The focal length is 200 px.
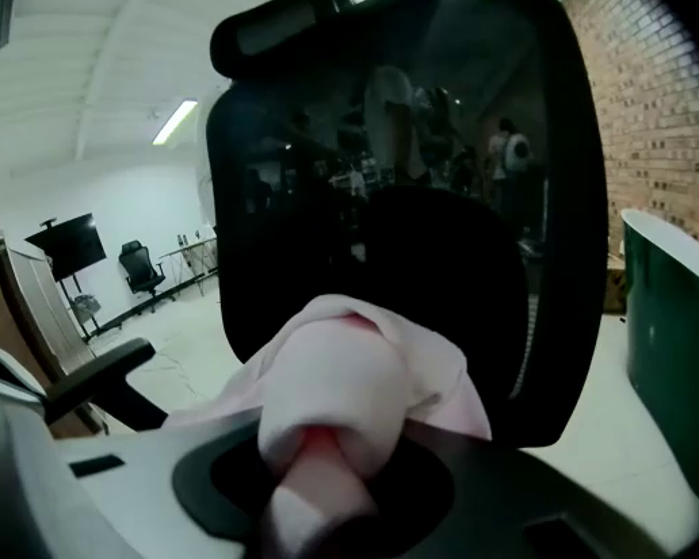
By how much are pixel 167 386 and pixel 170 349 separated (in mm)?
519

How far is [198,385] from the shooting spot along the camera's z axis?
2.976ft

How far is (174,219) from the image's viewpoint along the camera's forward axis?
117.75 inches

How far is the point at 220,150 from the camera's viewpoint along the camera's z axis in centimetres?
26.5

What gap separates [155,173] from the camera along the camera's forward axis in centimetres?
253.1

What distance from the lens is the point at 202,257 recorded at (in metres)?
3.400

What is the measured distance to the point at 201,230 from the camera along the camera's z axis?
10.283 feet

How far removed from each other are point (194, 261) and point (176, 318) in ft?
6.331

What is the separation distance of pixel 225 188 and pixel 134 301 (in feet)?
12.767

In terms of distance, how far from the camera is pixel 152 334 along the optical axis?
5.072ft

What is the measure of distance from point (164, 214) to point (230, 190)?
4206 millimetres

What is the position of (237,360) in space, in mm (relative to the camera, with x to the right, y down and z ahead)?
(-689, 506, 1094)

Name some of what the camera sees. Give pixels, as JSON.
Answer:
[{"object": "cloth", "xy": [344, 385]}, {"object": "dark green bin", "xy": [684, 347]}]

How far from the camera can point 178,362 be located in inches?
43.91

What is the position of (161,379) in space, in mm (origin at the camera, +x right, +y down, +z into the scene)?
(-1257, 672, 942)
